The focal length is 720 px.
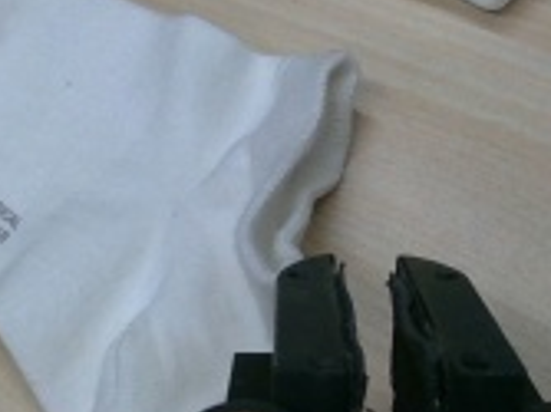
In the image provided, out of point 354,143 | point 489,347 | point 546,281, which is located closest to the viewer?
point 489,347

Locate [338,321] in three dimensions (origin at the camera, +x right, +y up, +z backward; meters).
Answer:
(0.007, -0.014, -0.083)

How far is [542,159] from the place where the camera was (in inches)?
5.48

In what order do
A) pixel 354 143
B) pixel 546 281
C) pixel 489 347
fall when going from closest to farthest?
pixel 489 347 → pixel 546 281 → pixel 354 143

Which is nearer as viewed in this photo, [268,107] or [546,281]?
[546,281]

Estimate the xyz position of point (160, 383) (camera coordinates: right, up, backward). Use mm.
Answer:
(-20, -31, -125)

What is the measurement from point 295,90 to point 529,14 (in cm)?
5.4

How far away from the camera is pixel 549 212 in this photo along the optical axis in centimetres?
13.3

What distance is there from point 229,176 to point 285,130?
14 millimetres

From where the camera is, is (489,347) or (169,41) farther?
(169,41)

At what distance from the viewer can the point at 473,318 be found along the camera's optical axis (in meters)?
0.080

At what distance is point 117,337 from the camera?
13.5 centimetres

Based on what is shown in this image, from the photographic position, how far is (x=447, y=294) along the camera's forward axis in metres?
0.086

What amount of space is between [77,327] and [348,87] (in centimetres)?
7.2

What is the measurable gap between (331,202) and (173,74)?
49 mm

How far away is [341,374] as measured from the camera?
0.073m

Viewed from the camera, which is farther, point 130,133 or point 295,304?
point 130,133

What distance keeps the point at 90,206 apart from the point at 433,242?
2.82 inches

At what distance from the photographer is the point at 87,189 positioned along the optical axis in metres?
0.156

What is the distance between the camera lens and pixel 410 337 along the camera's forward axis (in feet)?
0.265

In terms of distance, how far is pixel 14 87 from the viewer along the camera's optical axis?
0.178m

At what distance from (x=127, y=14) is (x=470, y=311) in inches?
5.05

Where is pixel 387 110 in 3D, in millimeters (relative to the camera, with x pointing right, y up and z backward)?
(24, 20, -154)
